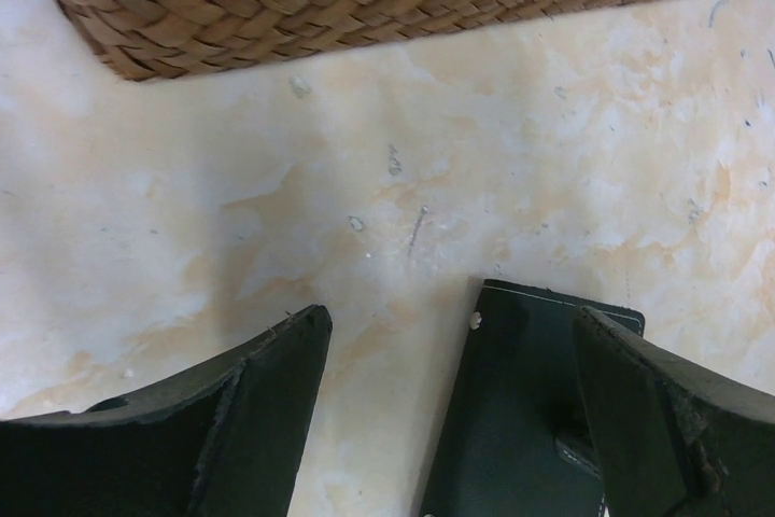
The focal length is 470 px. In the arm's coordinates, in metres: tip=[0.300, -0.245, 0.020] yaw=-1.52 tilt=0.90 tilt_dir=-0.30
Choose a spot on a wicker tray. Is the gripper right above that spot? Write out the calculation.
Wicker tray: pixel (158, 38)
Where the gripper would land: (430, 312)
Gap right in the image ≈ -0.075 m
Gap up in the image ≈ 0.066 m
Image right, in the arm's axes = (cos(yaw), sin(yaw)) = (cos(-1.52), sin(-1.52)) = (0.051, -0.999)
Image up, in the arm's axes = (-sin(yaw), cos(yaw)) = (0.999, 0.051)
Move = gap right × image right + gap up × image up = -0.075 × (0.051, -0.999) + 0.066 × (0.999, 0.051) = (0.062, 0.078) m
Target = tip + move = (0.300, -0.245) + (0.062, 0.078) = (0.362, -0.167) m
Distance to move = √(0.062² + 0.078²) = 0.100 m
Lined up (within 0.02 m)? 0.100 ≥ 0.02, so no
